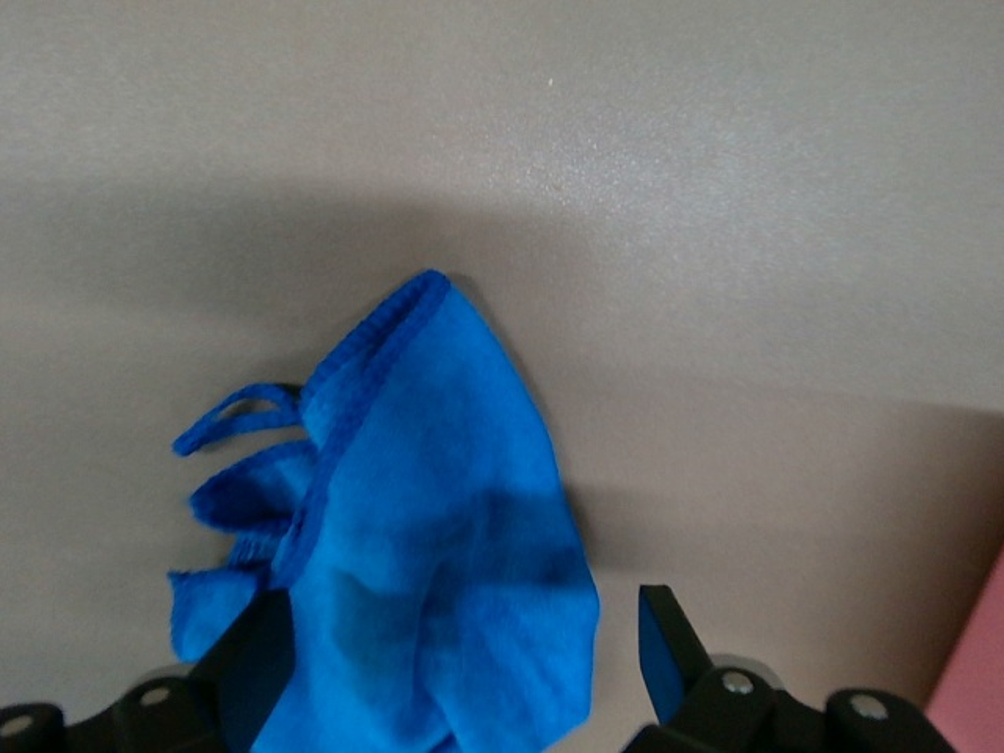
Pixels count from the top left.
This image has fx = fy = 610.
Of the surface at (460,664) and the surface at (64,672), the surface at (460,664) is higher.
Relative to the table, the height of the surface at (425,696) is 31 millimetres.
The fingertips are 32 millimetres off the table.
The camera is 176 millimetres above the table.
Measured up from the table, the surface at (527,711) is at 28 millimetres.
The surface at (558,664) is 23 millimetres above the table.
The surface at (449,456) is 20 millimetres above the table.
